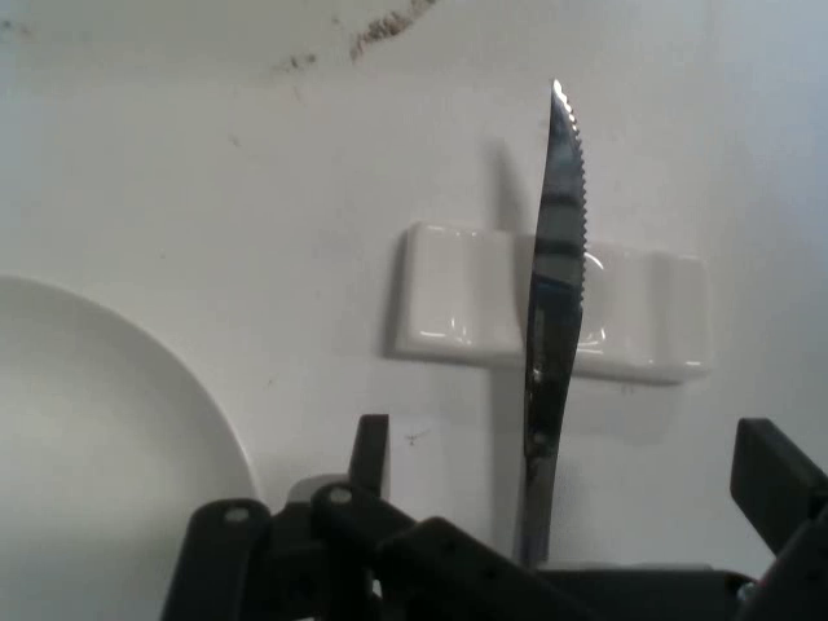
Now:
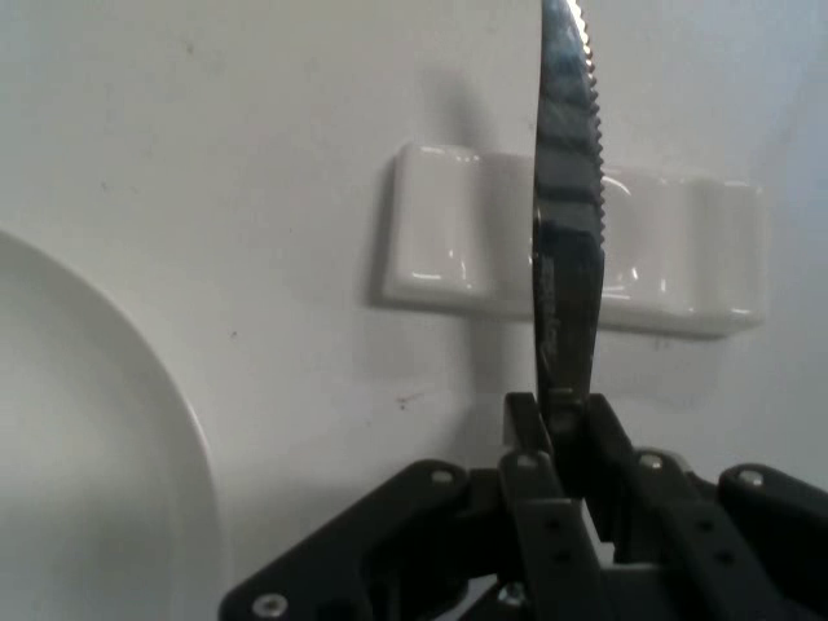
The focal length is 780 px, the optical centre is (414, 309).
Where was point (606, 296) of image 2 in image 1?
[582, 352]
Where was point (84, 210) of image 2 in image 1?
[145, 277]
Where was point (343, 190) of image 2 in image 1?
[362, 261]
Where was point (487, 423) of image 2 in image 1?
[483, 457]
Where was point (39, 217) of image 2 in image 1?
[106, 284]
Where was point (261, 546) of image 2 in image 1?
hidden
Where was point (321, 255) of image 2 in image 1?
[344, 315]
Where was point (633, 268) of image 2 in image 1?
[601, 329]
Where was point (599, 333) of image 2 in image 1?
[576, 380]
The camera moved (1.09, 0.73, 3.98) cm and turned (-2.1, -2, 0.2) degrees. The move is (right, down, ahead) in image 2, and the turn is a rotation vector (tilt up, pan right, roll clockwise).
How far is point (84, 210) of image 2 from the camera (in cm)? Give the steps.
Match in image 1: (145, 277)
Lens distortion: small
Without the rotation = (145, 277) rotated by (2.1, 2, -0.2) degrees = (174, 250)
Parallax in x = 174 − 84 = 90 px
Pixels from centre = 174 − 414 = -240 px
Depth = (focal length × move right − pixels from centre × move ahead) / parallax = (780 × 1.09 − (-240) × 3.98) / 90 = (850.2 − (-955.2)) / 90 = 1805.4 / 90 = 20.1 cm
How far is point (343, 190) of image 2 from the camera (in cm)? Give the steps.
Match in image 1: (362, 261)
Lens distortion: small
Without the rotation = (362, 261) rotated by (2.1, 2, -0.2) degrees = (389, 232)
Parallax in x = 389 − 343 = 46 px
Pixels from centre = 389 − 414 = -25 px
Depth = (focal length × move right − pixels from centre × move ahead) / parallax = (780 × 1.09 − (-25) × 3.98) / 46 = (850.2 − (-99.5)) / 46 = 949.7 / 46 = 20.6 cm
